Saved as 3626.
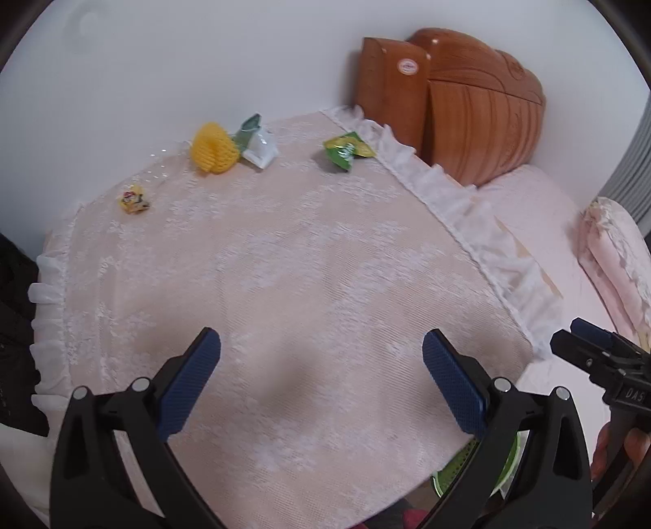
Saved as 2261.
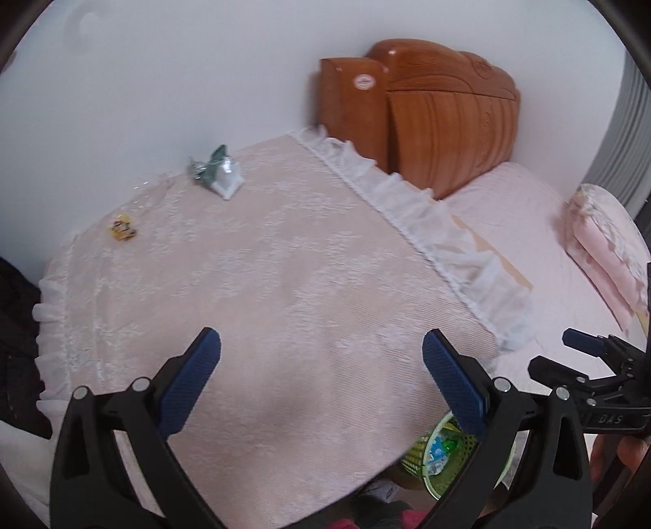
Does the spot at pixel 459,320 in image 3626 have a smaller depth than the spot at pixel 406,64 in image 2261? yes
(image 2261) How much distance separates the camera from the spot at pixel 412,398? 20.9 cm
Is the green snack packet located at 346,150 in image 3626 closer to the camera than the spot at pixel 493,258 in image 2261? no
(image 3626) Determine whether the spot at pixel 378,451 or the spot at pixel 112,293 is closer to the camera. the spot at pixel 378,451
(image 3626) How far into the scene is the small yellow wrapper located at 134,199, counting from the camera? 28.2 cm
